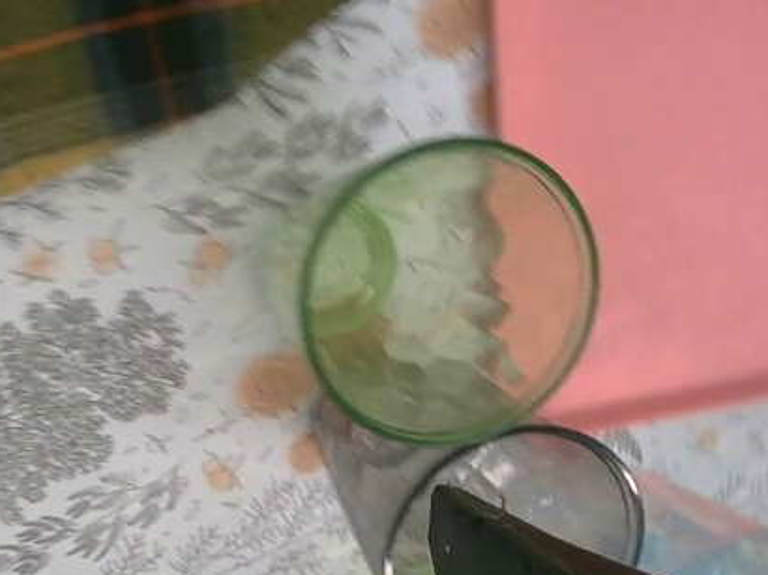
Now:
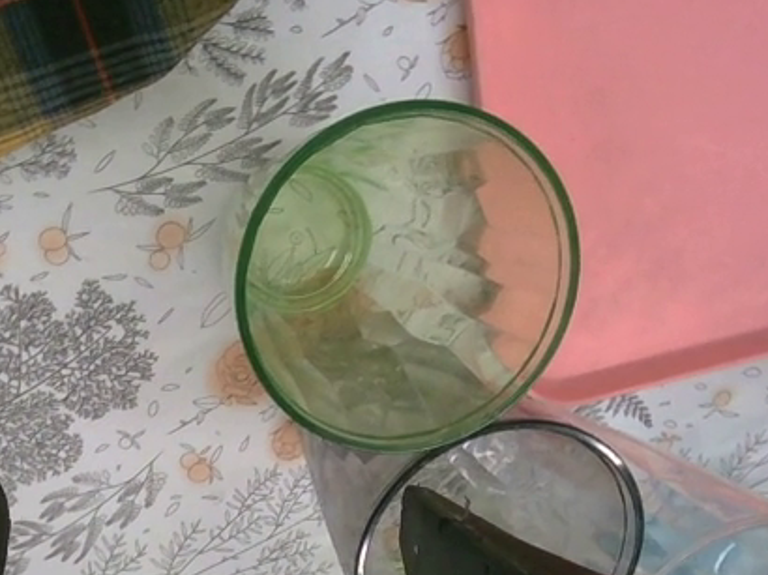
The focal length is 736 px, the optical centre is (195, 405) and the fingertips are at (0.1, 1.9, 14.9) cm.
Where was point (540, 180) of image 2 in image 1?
[567, 211]
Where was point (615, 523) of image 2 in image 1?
[618, 530]
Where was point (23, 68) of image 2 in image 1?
[97, 91]
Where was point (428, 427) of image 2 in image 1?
[457, 428]
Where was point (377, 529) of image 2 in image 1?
[403, 520]
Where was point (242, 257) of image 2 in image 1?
[304, 263]
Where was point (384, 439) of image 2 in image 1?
[422, 435]
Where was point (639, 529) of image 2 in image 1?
[639, 537]
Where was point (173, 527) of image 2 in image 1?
[191, 531]
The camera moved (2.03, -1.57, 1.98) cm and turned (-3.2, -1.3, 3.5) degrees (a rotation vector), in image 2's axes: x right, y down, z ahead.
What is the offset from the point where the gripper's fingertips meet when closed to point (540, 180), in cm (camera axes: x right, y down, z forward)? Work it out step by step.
In image 1: (567, 211)
Lens distortion: small
With the camera's turn undone = (567, 211) rotated by (3.2, 1.3, -3.5) degrees = (581, 140)
Parallax in x = 581 - 540 = 41 px
Pixels from centre = 581 - 195 = 386 px
Depth = (focal length * move right - pixels from centre * move ahead) / parallax = (736 * 2.03 - 386 * 1.98) / 41 = (1494.08 - 764.28) / 41 = 729.8 / 41 = 17.8 cm
Right of the camera = (x - centre x) * depth / focal length = (540 - 195) * 17.8 / 736 = 8.3 cm
Down from the camera = (y - centre y) * depth / focal length = (180 - 405) * 17.8 / 736 = -5.4 cm
From the fingertips = (right, down, depth) - fingertips = (8.3, -5.4, 17.8) - (0.1, 1.9, 14.9) = (8.2, -7.3, 2.9) cm
Between the fingers? no
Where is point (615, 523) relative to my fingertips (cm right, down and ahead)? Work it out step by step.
In image 1: (618, 530)
Lens distortion: small
With the camera's turn undone = (618, 530) rotated by (3.2, 1.3, -3.5) degrees = (643, 463)
Parallax in y = 463 - 523 = -60 px
Pixels from centre = 463 - 405 = 58 px
Depth = (focal length * move down - pixels from centre * move ahead) / parallax = (736 * (-1.57) - 58 * 1.98) / (-60) = (-1155.52 - 114.84) / (-60) = -1270.36 / (-60) = 21.2 cm
Right of the camera = (x - centre x) * depth / focal length = (615 - 195) * 21.2 / 736 = 12.1 cm
Down from the camera = (y - centre y) * depth / focal length = (523 - 405) * 21.2 / 736 = 3.4 cm
From the fingertips = (right, down, depth) - fingertips = (12.1, 3.4, 21.2) - (0.1, 1.9, 14.9) = (12.0, 1.5, 6.3) cm
Between the fingers? no
